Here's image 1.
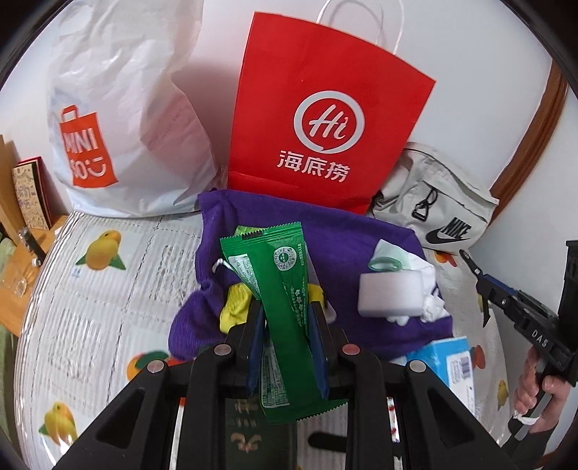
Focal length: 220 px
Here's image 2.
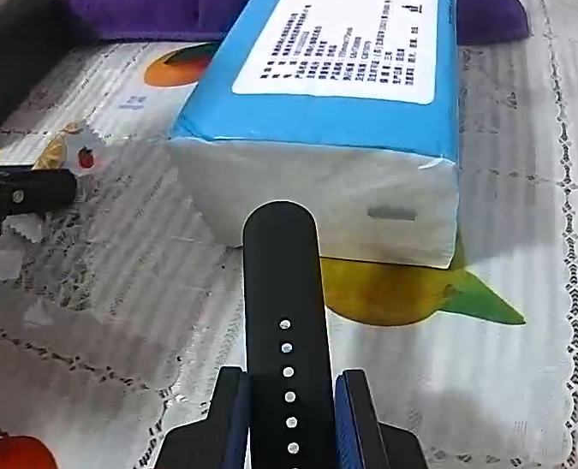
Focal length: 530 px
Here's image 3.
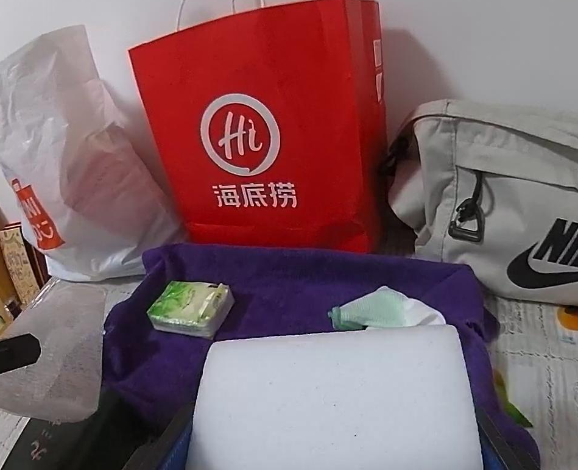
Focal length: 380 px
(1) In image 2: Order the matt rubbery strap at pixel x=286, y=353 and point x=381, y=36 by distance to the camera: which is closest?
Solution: Pretty sure it's the matt rubbery strap at pixel x=286, y=353.
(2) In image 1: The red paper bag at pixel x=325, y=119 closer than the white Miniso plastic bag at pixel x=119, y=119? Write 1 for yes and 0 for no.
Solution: 0
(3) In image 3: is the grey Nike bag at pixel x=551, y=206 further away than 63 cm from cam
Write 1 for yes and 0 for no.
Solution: 0
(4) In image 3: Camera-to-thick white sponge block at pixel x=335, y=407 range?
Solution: The depth is 9.0 cm.
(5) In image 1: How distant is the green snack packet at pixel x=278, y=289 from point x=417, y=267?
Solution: ~25.1 cm
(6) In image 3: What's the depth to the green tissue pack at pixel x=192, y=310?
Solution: That's 34.7 cm.
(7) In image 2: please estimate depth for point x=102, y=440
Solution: Depth: 15.5 cm.
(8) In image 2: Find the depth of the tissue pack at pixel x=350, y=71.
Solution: I'd estimate 16.4 cm.
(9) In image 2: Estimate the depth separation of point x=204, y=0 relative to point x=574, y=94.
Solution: Around 5.9 cm deeper.
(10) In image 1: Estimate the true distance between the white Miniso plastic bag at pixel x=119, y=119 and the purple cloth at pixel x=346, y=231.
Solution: approx 33.3 cm
